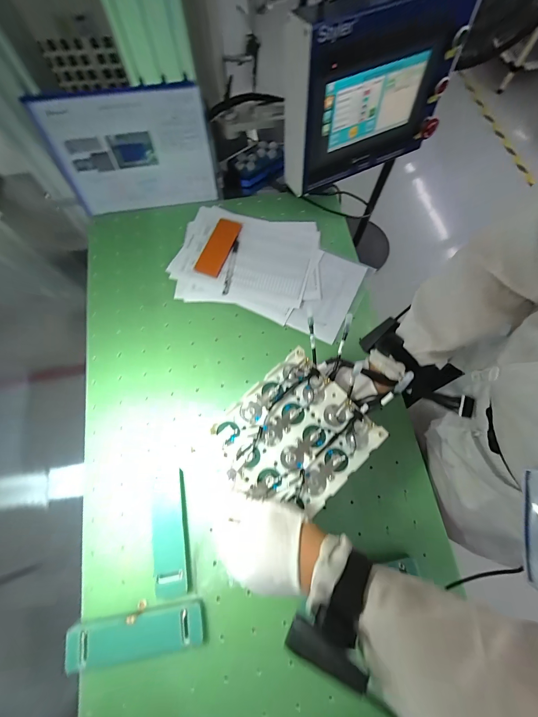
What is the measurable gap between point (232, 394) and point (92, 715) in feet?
1.64

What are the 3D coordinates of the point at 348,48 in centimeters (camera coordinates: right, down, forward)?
(12.5, -48.6, 45.4)

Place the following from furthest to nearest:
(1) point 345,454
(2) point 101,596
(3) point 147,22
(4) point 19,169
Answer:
(4) point 19,169
(3) point 147,22
(2) point 101,596
(1) point 345,454

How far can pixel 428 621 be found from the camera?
247mm

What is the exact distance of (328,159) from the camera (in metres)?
0.61

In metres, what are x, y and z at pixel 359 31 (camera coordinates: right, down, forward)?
(0.138, -0.498, 0.442)

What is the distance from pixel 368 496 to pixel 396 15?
0.77 metres

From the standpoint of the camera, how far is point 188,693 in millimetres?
432

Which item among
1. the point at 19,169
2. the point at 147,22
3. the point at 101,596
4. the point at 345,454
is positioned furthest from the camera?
the point at 19,169

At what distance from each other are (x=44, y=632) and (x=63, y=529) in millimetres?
349

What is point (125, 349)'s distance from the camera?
0.59m

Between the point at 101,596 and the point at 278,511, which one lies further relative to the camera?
the point at 101,596

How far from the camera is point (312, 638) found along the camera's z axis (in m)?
0.26

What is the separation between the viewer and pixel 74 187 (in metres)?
0.65

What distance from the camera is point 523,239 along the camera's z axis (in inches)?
12.04

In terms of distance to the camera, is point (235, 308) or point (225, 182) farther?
point (225, 182)

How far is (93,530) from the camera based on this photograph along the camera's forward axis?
49.1cm

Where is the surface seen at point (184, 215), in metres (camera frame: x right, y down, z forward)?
(-0.203, -0.343, 0.695)

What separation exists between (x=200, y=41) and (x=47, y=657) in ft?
6.08

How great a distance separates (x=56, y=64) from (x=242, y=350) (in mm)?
803

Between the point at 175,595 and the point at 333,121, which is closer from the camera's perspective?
the point at 175,595

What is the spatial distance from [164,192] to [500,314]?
70.1 cm

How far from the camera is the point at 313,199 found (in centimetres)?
71.0
